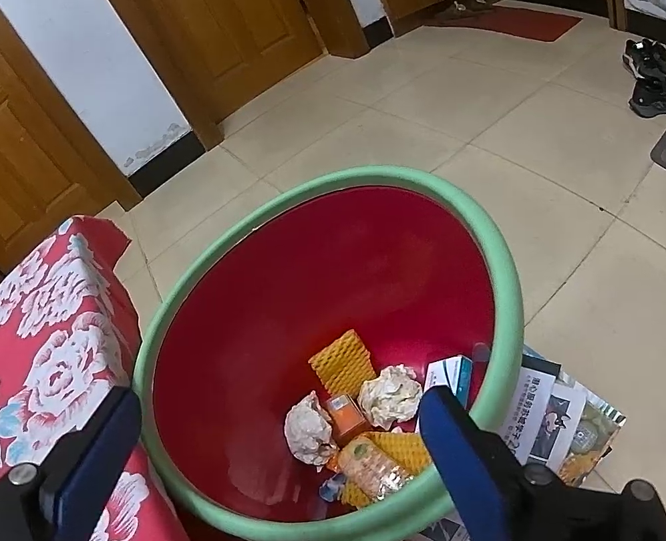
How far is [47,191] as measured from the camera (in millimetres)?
1566

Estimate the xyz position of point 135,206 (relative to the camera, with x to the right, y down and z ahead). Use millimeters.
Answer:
(-859, -288, 1643)

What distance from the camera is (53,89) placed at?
1202mm

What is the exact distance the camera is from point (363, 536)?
0.523ft

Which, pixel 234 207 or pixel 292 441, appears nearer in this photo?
pixel 292 441

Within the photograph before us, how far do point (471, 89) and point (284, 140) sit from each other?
0.75 meters

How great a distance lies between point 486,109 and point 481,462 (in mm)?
1381

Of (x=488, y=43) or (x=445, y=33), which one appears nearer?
(x=488, y=43)

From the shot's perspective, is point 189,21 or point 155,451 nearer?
point 155,451

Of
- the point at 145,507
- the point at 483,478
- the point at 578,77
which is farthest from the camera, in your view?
the point at 578,77

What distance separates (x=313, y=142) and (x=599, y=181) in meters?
0.97

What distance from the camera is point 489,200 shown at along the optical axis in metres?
0.97

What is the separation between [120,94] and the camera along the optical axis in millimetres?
1379

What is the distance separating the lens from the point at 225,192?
143.0cm

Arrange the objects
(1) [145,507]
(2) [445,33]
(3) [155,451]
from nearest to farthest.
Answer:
(1) [145,507] → (3) [155,451] → (2) [445,33]

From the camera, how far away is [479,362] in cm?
36.8

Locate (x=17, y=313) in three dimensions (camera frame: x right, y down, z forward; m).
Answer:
(-0.311, 0.042, 0.318)

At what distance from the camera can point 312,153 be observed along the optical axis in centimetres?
139.9

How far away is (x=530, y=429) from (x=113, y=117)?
169.7cm

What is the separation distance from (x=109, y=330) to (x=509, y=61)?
171.9cm

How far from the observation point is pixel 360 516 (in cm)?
15.7

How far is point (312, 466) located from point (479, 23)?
2.17 meters

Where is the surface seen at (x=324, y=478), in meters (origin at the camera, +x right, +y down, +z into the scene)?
(-0.004, 0.205, 0.369)
